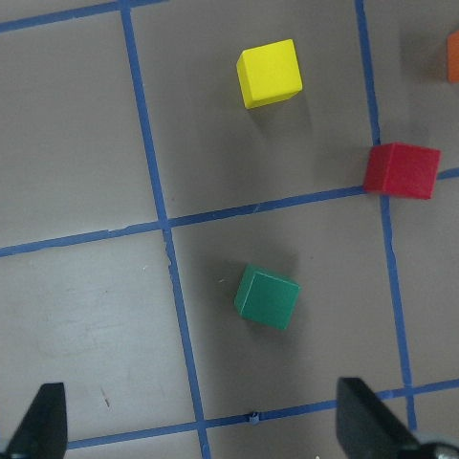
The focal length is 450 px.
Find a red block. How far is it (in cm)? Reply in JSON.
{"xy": [402, 169], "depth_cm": 44.0}
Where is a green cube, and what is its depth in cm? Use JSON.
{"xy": [266, 298], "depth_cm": 45.2}
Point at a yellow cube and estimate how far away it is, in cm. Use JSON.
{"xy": [268, 69], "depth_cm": 42.7}
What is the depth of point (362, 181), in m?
0.487
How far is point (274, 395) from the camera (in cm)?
52.0
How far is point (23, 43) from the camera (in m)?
0.471
